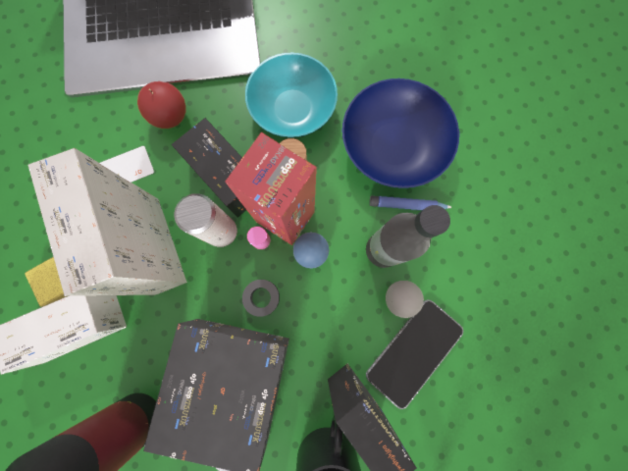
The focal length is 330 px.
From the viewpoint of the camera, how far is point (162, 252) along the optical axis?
1.593 feet

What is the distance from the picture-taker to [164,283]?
46.9cm

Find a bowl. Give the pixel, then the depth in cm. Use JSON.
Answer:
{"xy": [400, 132], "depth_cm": 58.1}

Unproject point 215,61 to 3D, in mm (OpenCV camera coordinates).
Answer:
(-178, -314, 593)

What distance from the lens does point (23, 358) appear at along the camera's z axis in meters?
0.444

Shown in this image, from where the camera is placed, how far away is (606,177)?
22.65 inches

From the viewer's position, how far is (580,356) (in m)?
0.524

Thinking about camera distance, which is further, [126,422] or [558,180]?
[558,180]

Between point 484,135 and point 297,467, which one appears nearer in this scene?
point 297,467

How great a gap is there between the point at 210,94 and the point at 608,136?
0.719 m

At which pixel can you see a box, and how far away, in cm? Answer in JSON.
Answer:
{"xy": [103, 230], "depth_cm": 35.3}

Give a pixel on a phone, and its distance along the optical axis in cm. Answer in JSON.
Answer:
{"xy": [414, 354], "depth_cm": 51.4}

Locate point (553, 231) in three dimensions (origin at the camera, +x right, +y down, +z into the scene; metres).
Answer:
(0.407, -0.007, 0.558)

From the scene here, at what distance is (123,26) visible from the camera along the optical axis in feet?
1.974

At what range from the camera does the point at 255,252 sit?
0.547 metres

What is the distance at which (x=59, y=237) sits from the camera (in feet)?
1.125

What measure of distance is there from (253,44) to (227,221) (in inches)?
13.66

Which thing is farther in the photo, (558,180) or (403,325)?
(558,180)

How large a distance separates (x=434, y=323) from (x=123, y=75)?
2.242 feet

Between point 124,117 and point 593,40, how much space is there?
88.0 cm
